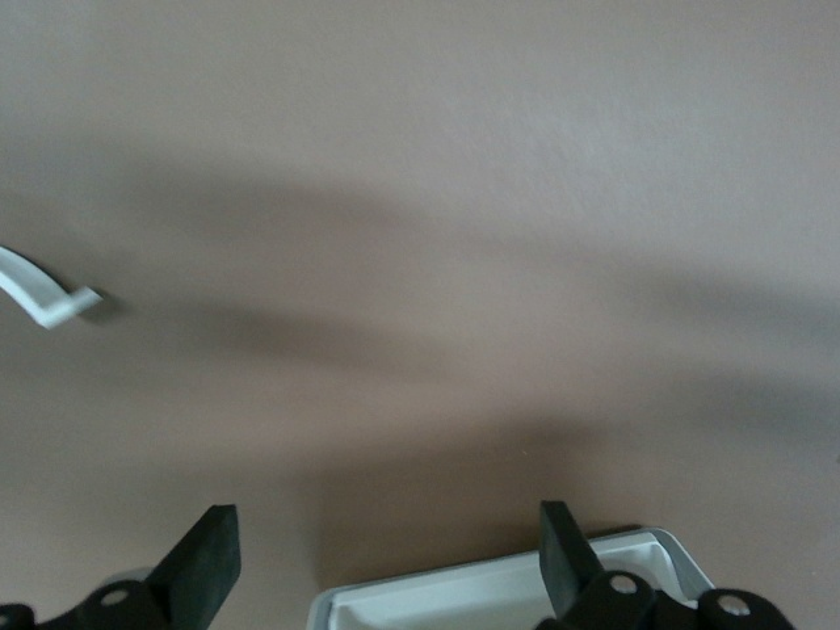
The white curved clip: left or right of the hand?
It's left for the white curved clip.
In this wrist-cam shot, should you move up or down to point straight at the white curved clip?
Nudge it up.
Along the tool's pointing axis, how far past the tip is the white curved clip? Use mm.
About 140 mm, forward only.
